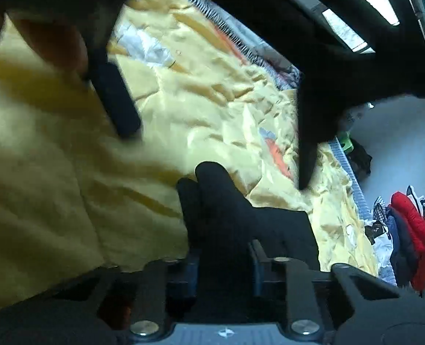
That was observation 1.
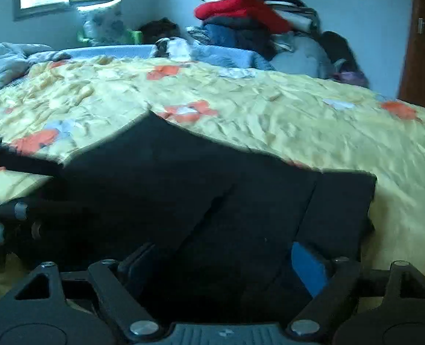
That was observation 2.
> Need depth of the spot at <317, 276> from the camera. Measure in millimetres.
92 mm
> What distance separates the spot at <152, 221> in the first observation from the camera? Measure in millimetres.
142 mm
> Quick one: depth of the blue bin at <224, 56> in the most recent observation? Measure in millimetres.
1038 mm
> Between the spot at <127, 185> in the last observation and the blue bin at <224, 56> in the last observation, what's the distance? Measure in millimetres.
959 mm
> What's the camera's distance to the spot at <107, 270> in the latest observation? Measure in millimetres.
83 mm
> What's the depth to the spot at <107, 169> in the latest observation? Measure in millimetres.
235 mm
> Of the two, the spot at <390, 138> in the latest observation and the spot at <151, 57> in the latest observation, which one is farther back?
the spot at <151, 57> in the latest observation
